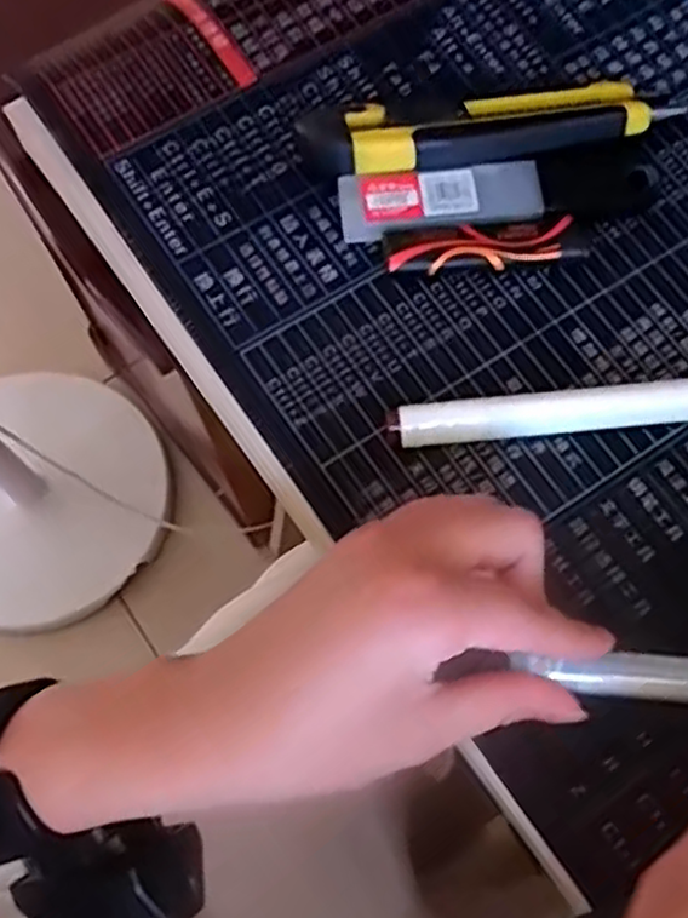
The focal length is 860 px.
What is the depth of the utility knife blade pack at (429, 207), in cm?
34.7
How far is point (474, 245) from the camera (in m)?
0.334
